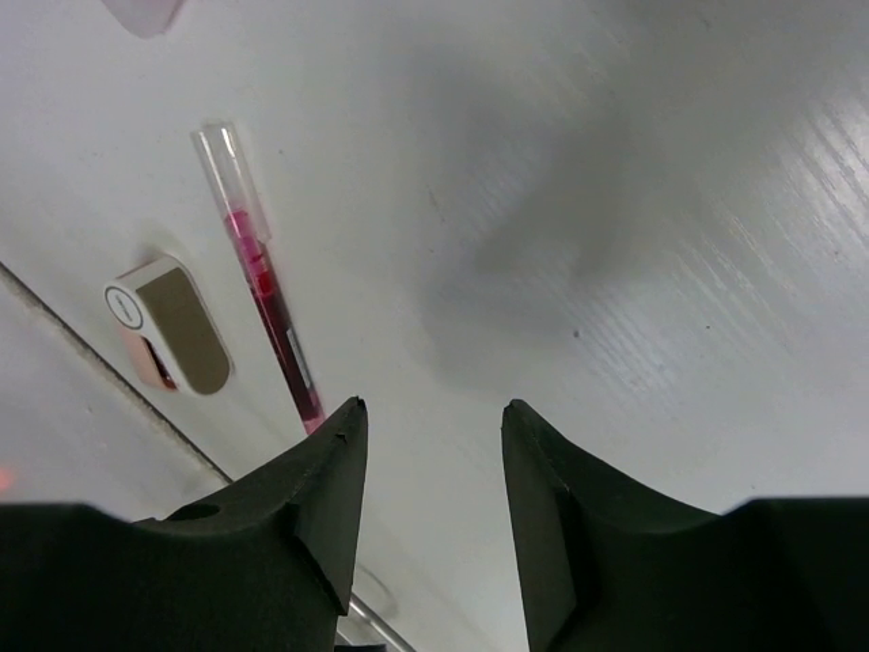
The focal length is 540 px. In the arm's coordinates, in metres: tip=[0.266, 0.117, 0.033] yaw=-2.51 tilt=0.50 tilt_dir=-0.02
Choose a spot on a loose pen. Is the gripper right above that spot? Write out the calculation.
Loose pen: at (265, 292)
Going straight down, the gripper lands at: (491, 324)
Gap right in the image: about -0.093 m
Gap up in the image: about -0.003 m
Image right, in the arm's axes = (cos(yaw), sin(yaw)) = (cos(-2.51), sin(-2.51)) = (-0.807, -0.590)
Image up, in the arm's axes = (-sin(yaw), cos(yaw)) = (0.590, -0.807)
Move = gap right * image right + gap up * image up = -0.093 * (-0.807, -0.590) + (-0.003) * (0.590, -0.807) = (0.073, 0.057) m
New position = tip + move = (0.266, 0.117) + (0.073, 0.057) = (0.339, 0.174) m
Length of the move = sqrt(0.073^2 + 0.057^2) = 0.093 m
Lined up (within 0.02 m)? 0.093 >= 0.02, so no
